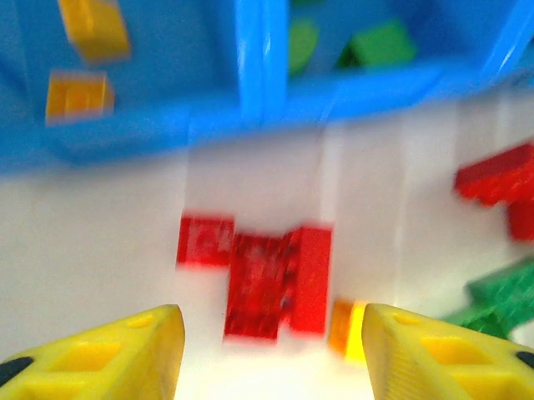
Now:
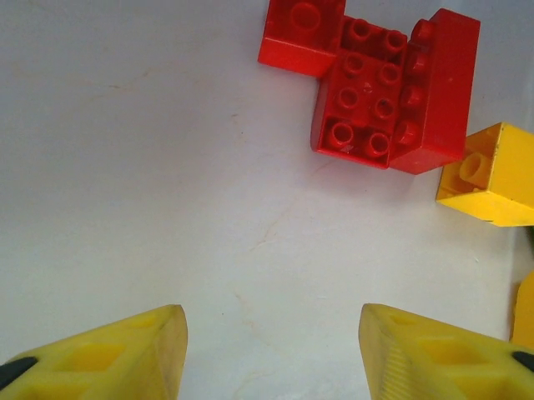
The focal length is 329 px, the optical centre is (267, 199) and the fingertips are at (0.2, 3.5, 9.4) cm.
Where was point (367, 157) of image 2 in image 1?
[262, 334]
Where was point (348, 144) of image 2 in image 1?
[245, 329]
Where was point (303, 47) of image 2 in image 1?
[208, 260]
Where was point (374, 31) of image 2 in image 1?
[258, 240]
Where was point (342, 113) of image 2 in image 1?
[241, 304]
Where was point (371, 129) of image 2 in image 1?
[263, 313]
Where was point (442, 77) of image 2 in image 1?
[307, 273]
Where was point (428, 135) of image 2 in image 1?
[300, 319]
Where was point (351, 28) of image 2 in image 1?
[242, 240]
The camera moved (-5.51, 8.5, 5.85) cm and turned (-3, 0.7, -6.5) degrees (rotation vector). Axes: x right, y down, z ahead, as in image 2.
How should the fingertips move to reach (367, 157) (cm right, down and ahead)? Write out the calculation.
Same point in image 1: (262, 334)
Lens distortion: small
Corrected for the turn = (262, 334) rotated by (3, -0.7, 6.5) degrees = (244, 313)
Shift in y = 313 - 157 = 156 px
Pixels from centre = 313 - 199 = 114 px
Depth = (focal length · move down - pixels from centre · move ahead) / shift = (329 · 8.5 - 114 · 5.85) / 156 = (2796.5 - 666.9) / 156 = 2129.6 / 156 = 13.7 cm
Right of the camera = (x - centre x) · depth / focal length = (367 - 267) · 13.7 / 329 = 4.2 cm
Down from the camera = (y - centre y) · depth / focal length = (157 - 199) · 13.7 / 329 = -1.7 cm
Offset = (right, down, depth) - fingertips = (4.2, -1.7, 13.7) - (0.2, 3.5, 9.4) = (4.0, -5.2, 4.3) cm
Between the fingers? no
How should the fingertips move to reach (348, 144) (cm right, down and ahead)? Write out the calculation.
Same point in image 1: (245, 329)
Lens distortion: small
Corrected for the turn = (245, 329) rotated by (3, -0.7, 6.5) degrees = (228, 306)
Shift in y = 306 - 144 = 162 px
Pixels from centre = 306 - 199 = 107 px
Depth = (focal length · move down - pixels from centre · move ahead) / shift = (329 · 8.5 - 107 · 5.85) / 162 = (2796.5 - 625.95) / 162 = 2170.55 / 162 = 13.4 cm
Right of the camera = (x - centre x) · depth / focal length = (348 - 267) · 13.4 / 329 = 3.3 cm
Down from the camera = (y - centre y) · depth / focal length = (144 - 199) · 13.4 / 329 = -2.2 cm
Offset = (right, down, depth) - fingertips = (3.3, -2.2, 13.4) - (0.2, 3.5, 9.4) = (3.1, -5.7, 4.0) cm
Between the fingers? no
